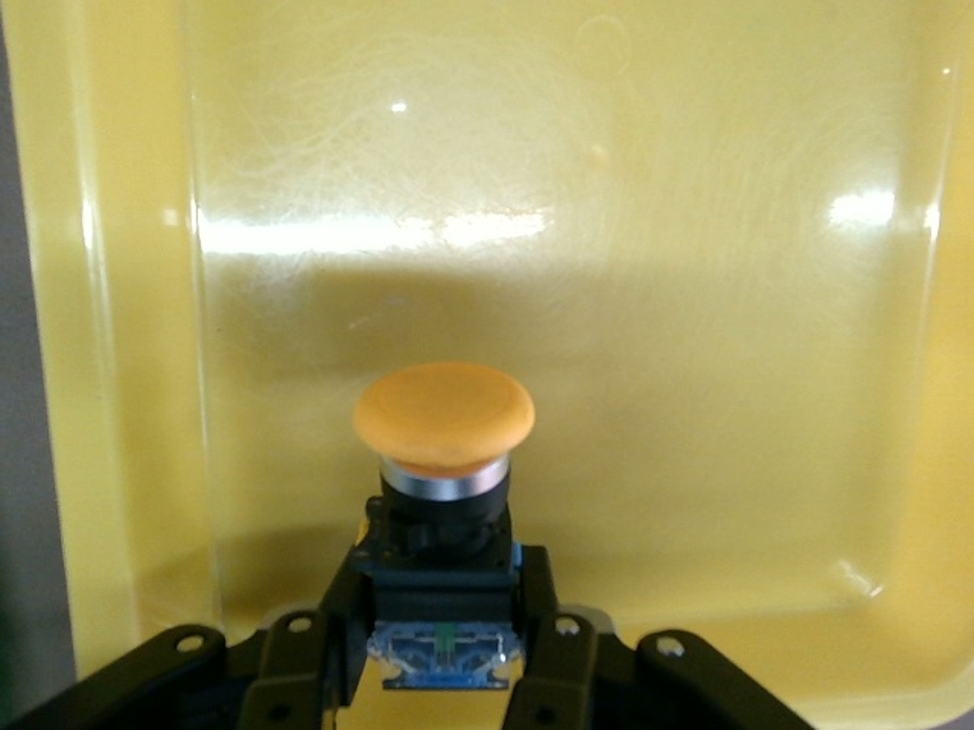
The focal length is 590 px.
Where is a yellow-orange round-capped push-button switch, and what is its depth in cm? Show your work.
Position in the image: (445, 418)
Edges: (355, 419), (533, 419)
Size in pixels = 533 - 355 = 178 px
Physical size: about 3.9 cm
Depth = focal length * physical size / size in pixels = 590 * 3.9 / 178 = 12.9 cm
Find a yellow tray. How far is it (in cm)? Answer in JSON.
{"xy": [685, 213], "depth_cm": 16.9}
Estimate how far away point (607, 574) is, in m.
0.185
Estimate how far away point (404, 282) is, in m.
0.162
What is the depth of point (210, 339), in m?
0.157
